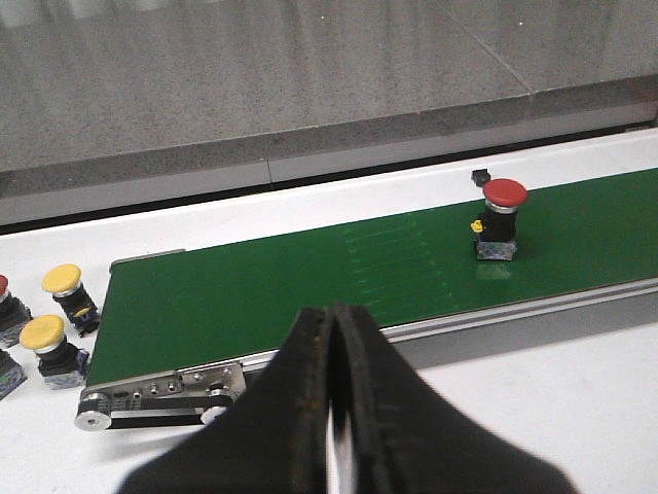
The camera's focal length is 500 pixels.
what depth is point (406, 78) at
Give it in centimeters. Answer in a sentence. Point (406, 78) sits about 75.2 centimetres away.
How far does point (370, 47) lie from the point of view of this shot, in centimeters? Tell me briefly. Somewhere near 85.5 centimetres.
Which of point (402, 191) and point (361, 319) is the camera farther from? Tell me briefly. Point (402, 191), I'd say.
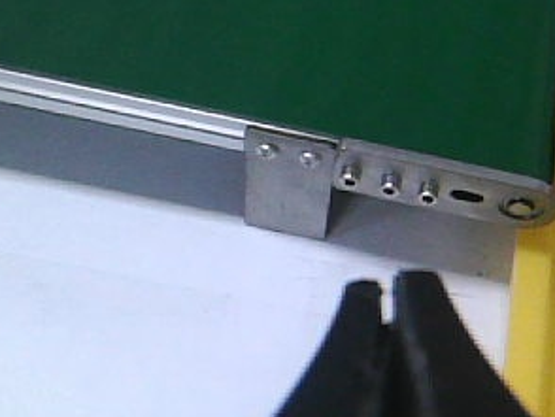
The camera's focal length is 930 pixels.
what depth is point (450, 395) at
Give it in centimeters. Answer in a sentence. Point (450, 395) sits about 8.5 centimetres away.
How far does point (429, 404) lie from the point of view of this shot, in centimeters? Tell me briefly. Somewhere near 8.5 centimetres.
